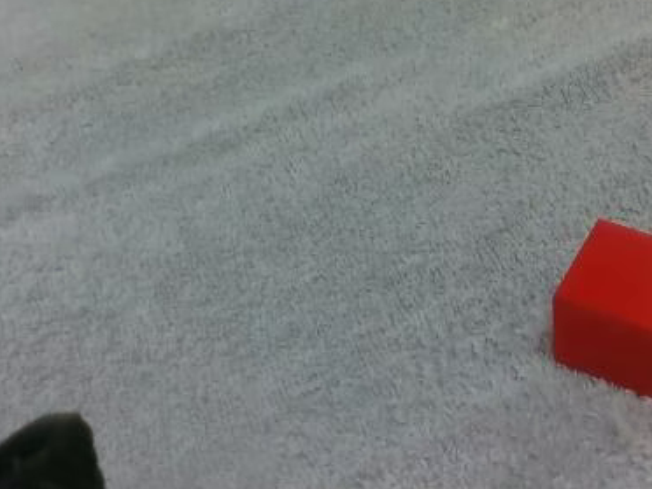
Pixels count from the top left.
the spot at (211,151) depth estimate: 0.484 metres
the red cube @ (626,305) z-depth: 0.339 metres
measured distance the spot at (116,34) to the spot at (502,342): 0.284 metres
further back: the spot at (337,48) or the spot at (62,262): the spot at (337,48)
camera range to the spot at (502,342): 0.384 metres
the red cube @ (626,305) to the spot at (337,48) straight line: 0.235 metres
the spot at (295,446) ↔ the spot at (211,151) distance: 0.163 metres
